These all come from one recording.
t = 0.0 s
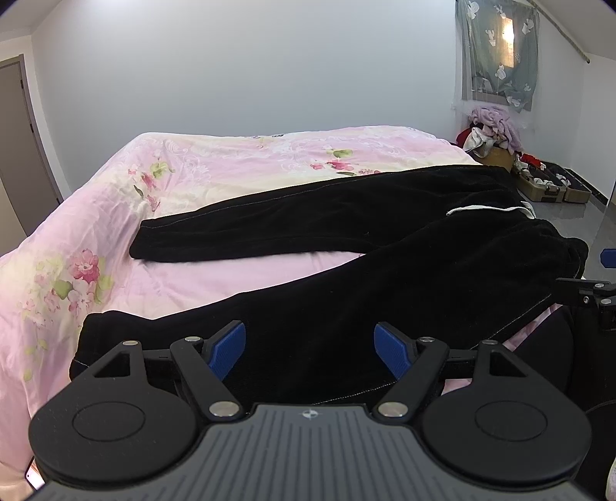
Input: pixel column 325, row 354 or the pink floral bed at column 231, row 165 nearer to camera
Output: Out of pixel column 325, row 354 and the pink floral bed at column 231, row 165, closest to the camera is pixel column 325, row 354.
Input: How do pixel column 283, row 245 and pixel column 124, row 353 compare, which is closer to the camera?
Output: Looking at pixel column 283, row 245 and pixel column 124, row 353, the camera sits closer to pixel column 124, row 353.
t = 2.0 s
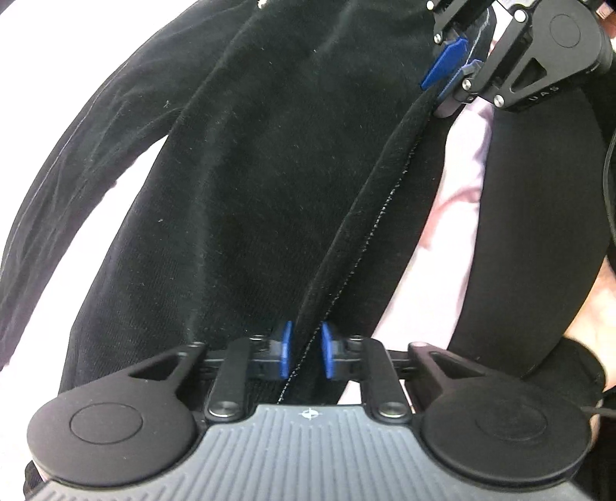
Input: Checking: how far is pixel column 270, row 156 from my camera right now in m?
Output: Pixel column 270, row 156 appears at a camera distance of 0.186 m.
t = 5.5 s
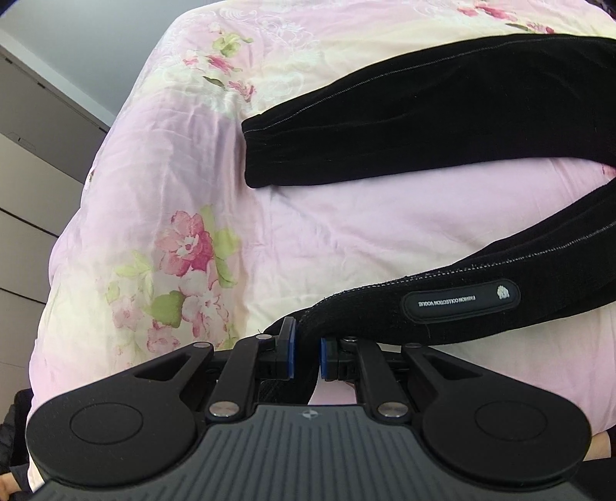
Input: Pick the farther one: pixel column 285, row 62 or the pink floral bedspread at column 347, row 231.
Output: Measured from the camera, the farther of pixel column 285, row 62 and the pink floral bedspread at column 347, row 231 is pixel column 285, row 62.
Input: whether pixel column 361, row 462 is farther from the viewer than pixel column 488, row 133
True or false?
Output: False.
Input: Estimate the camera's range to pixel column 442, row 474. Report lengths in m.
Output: The z-distance from the camera to pixel column 442, row 474 is 0.039 m.
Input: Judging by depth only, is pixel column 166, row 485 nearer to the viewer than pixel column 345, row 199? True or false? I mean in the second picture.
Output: True.
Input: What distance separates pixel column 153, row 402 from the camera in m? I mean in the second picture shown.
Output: The depth of pixel column 153, row 402 is 0.058 m.
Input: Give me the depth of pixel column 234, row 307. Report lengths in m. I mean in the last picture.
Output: Pixel column 234, row 307 has a depth from the camera of 0.278 m.
